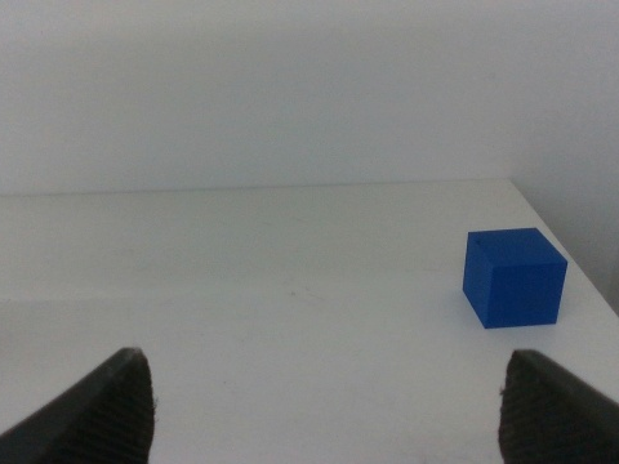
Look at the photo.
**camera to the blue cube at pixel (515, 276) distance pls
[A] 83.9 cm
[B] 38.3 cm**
[B]

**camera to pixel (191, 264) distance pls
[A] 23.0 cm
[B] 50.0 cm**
[B]

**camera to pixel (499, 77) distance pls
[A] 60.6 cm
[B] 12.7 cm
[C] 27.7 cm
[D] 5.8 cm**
[A]

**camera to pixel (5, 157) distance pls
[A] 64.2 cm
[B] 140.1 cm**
[A]

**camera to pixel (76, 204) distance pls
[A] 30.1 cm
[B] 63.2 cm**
[B]

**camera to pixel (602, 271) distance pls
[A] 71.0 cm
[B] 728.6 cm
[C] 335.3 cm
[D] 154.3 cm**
[A]

